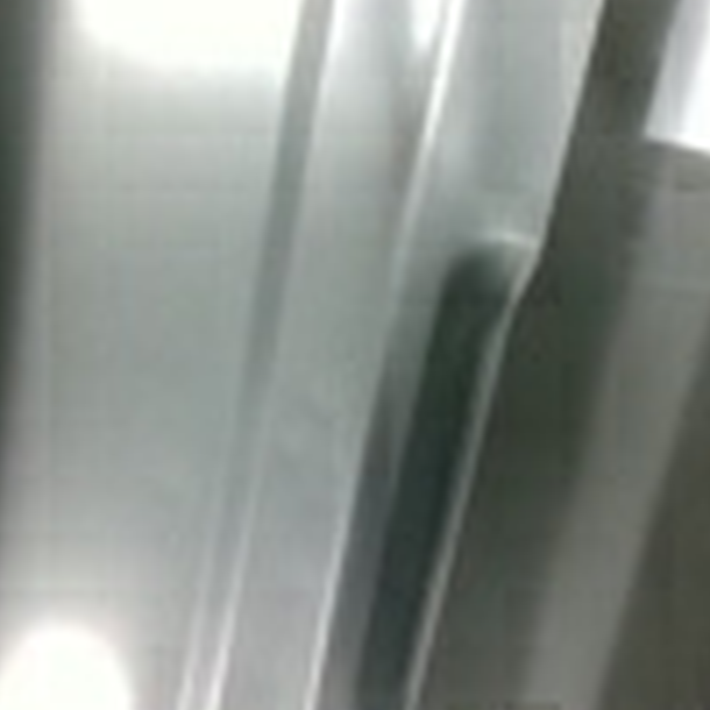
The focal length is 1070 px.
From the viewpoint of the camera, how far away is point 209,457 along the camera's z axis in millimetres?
259

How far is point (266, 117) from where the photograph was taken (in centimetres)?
22.6

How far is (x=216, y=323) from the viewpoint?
0.25m

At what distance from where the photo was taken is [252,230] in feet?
0.78

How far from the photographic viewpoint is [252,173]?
0.23 metres
